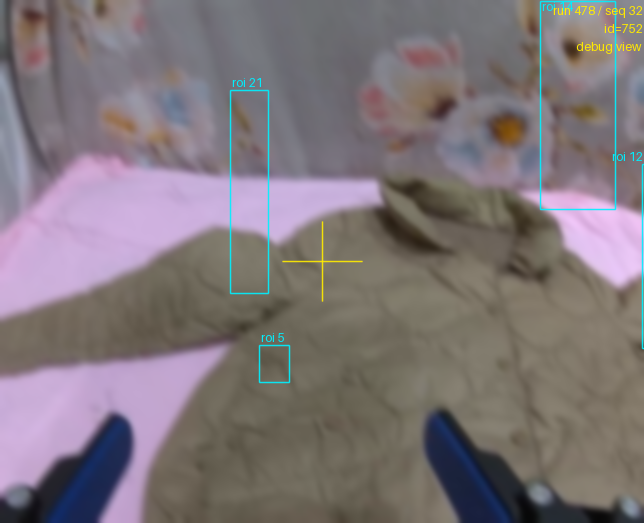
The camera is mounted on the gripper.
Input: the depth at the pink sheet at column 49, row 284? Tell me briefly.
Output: Approximately 462 mm.
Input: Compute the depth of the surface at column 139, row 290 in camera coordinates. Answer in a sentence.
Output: The camera is 417 mm from the surface at column 139, row 290.
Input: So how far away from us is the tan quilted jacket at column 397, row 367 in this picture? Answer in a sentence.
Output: The camera is 302 mm from the tan quilted jacket at column 397, row 367.
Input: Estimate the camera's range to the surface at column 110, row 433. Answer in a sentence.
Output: The surface at column 110, row 433 sits about 84 mm away.
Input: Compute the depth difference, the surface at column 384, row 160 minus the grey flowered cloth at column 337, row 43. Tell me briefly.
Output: 139 mm, approximately.
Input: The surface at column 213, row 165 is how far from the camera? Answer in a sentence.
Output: I'd say 714 mm.
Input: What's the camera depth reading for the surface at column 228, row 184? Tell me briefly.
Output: About 682 mm.
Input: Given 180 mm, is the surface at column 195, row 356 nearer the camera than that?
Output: no
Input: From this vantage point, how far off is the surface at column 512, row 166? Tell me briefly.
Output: 604 mm or so.
